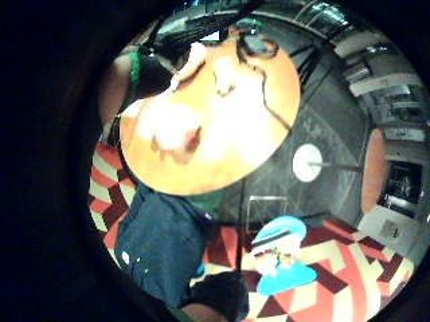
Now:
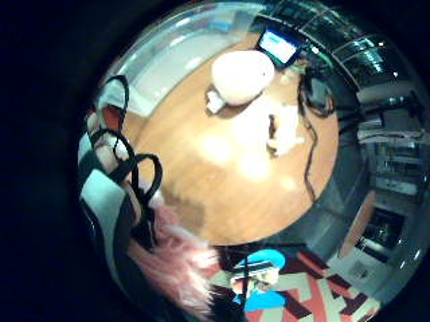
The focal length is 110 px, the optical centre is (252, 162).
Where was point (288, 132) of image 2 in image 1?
[223, 73]
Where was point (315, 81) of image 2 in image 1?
[247, 37]
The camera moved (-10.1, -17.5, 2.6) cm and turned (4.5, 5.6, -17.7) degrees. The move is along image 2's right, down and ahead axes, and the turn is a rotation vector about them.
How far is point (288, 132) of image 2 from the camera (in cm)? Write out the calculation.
Same point in image 1: (223, 73)
Lens distortion: too large to triangulate
Depth ≈ 21.6 cm
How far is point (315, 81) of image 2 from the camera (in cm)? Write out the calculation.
Same point in image 1: (247, 37)
Lens distortion: too large to triangulate
Depth ≈ 25.7 cm
